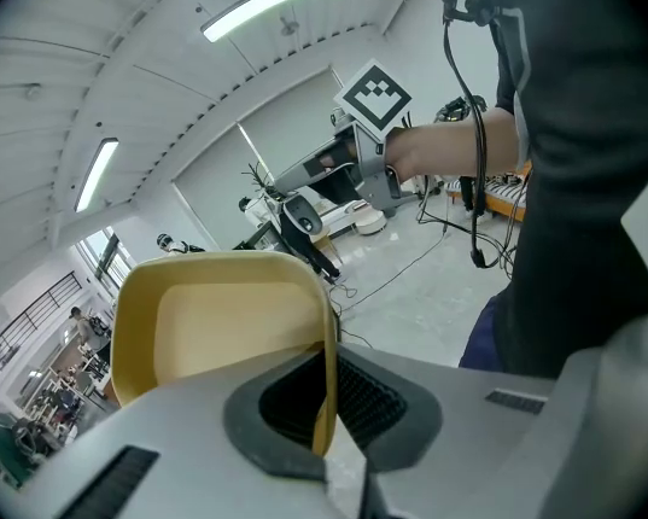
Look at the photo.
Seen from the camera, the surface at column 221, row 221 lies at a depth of 309.6 cm.
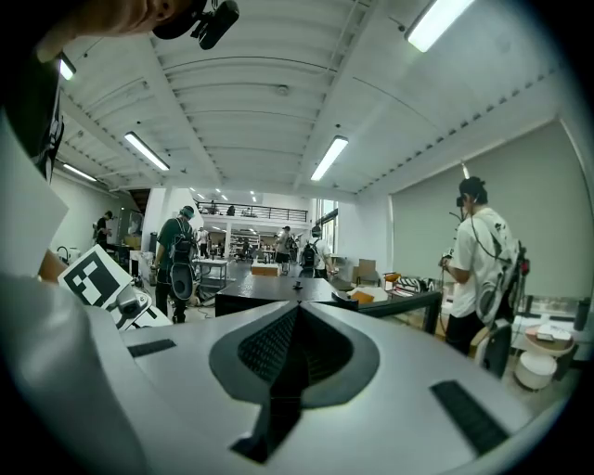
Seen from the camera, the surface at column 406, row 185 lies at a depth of 230.1 cm.
